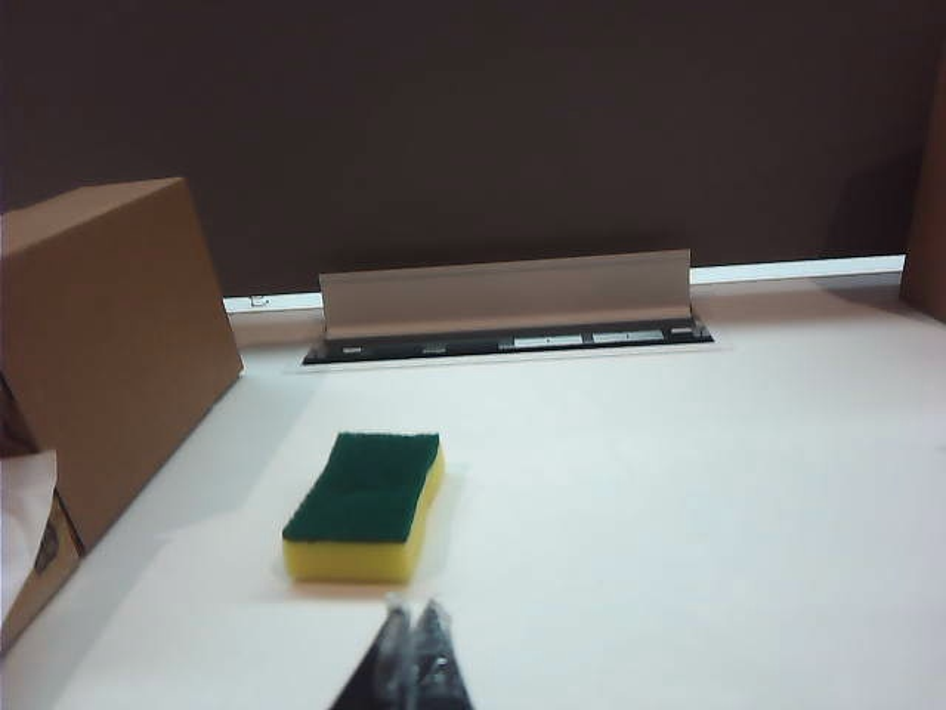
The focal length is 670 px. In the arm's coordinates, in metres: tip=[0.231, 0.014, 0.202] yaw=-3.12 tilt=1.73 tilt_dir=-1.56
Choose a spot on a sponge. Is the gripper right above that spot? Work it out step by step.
Sponge: pixel (356, 528)
Where the gripper would land: below the image
Error right in the image ≈ -0.075 m
Error up in the image ≈ 0.225 m
Image right, in the arm's axes = (cos(yaw), sin(yaw)) = (cos(-3.12), sin(-3.12)) = (-1.000, -0.022)
Image up, in the arm's axes = (-sin(yaw), cos(yaw)) = (0.022, -1.000)
Move = error right · image right + error up · image up = -0.075 · (-1.000, -0.022) + 0.225 · (0.022, -1.000) = (0.080, -0.223) m
Target = tip + move = (0.231, 0.014) + (0.080, -0.223) = (0.311, -0.209) m
Distance to move = √(0.080² + (-0.223)²) = 0.237 m
Lined up (within 0.02 m)? 0.237 ≥ 0.02, so no
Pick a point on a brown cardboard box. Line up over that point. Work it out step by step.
Brown cardboard box: pixel (120, 354)
Where the gripper would land: below the image
Error right in the image ≈ -0.242 m
Error up in the image ≈ 0.329 m
Image right, in the arm's axes = (cos(yaw), sin(yaw)) = (cos(-3.12), sin(-3.12)) = (-1.000, -0.022)
Image up, in the arm's axes = (-sin(yaw), cos(yaw)) = (0.022, -1.000)
Move = error right · image right + error up · image up = -0.242 · (-1.000, -0.022) + 0.329 · (0.022, -1.000) = (0.249, -0.324) m
Target = tip + move = (0.231, 0.014) + (0.249, -0.324) = (0.480, -0.310) m
Distance to move = √(0.249² + (-0.324)²) = 0.409 m
Lined up to begin with (within 0.02 m)? 0.409 ≥ 0.02, so no
